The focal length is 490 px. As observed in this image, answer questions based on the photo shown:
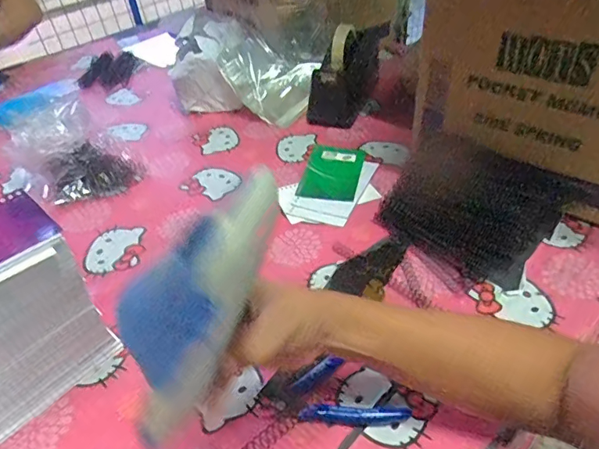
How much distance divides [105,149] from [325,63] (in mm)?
387

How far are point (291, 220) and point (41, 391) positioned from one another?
0.335 metres

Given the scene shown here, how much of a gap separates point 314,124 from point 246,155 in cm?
13.8

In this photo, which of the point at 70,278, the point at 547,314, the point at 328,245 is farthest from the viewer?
the point at 328,245

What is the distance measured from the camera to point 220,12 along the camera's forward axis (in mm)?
1043

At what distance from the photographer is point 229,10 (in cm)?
100.3

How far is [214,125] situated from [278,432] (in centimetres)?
56.4

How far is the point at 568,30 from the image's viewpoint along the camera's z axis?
0.429 meters

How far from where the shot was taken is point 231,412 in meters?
0.427

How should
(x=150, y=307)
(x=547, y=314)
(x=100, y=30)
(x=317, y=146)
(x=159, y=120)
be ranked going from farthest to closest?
(x=100, y=30) > (x=159, y=120) > (x=317, y=146) > (x=547, y=314) > (x=150, y=307)

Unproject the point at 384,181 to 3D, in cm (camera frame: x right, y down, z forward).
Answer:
(12.0, -6.1, 68.5)

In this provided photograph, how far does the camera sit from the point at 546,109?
53.5cm

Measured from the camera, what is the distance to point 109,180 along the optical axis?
0.696 m

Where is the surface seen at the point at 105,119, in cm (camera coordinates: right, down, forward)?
(-36.1, -19.5, 90.1)

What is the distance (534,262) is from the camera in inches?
20.97

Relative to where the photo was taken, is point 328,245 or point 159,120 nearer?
point 328,245

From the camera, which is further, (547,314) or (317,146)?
(317,146)

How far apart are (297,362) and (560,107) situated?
40.8 cm

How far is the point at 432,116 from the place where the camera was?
0.670m

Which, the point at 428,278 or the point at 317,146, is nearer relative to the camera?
the point at 428,278

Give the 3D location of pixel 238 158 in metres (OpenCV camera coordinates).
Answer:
(-0.094, -0.103, 0.756)

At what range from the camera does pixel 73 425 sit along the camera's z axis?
1.412 feet

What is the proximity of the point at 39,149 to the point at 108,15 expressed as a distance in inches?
57.19
